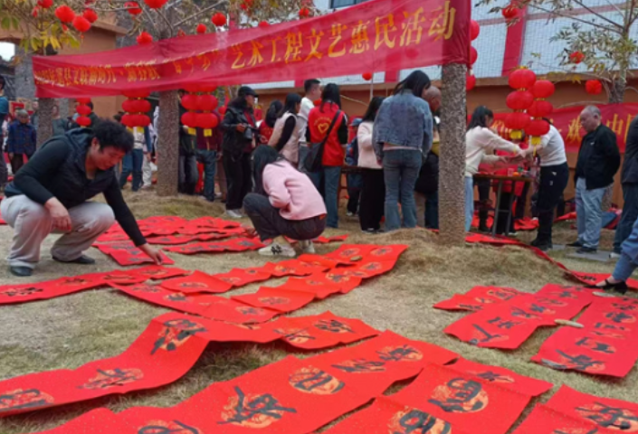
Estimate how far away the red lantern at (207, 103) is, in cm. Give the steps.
Opposite edges: (197, 102), (218, 102)
Real size ~ 25.0 cm
Apparent size = 218 - 197 = 21 px
Focal length ~ 520 px
Distance from the camera = focal length * real size / apparent size = 520 * 25.0 / 21 = 619.0 cm
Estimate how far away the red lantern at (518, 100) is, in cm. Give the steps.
Opposite edges: (505, 100), (533, 100)
Real size ~ 29.3 cm
Apparent size = 533 - 505 = 28 px
Distance from the camera = focal length * real size / apparent size = 520 * 29.3 / 28 = 544.1 cm
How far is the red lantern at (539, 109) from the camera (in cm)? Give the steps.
Opposite edges: (527, 109), (552, 109)
Real size ~ 26.0 cm
Apparent size = 552 - 527 = 25 px
Distance from the camera = focal length * real size / apparent size = 520 * 26.0 / 25 = 540.8 cm
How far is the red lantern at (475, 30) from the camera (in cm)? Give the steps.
Opposite edges: (474, 19), (474, 40)
Real size ~ 18.4 cm
Apparent size = 40 - 19 = 21 px
Distance from the camera = focal length * real size / apparent size = 520 * 18.4 / 21 = 455.6 cm
